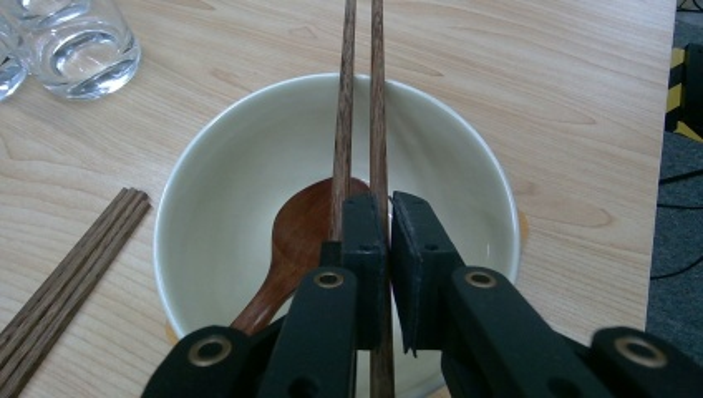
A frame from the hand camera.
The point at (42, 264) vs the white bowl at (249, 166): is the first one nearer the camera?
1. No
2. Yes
1
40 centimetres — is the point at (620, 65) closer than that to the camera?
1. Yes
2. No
1
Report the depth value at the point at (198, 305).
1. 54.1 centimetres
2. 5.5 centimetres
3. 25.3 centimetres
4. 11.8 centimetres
4
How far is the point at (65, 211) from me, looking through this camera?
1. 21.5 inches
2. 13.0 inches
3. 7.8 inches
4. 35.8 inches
3
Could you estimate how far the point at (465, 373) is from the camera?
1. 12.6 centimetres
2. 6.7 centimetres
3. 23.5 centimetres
2
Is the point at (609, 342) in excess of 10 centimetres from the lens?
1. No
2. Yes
1
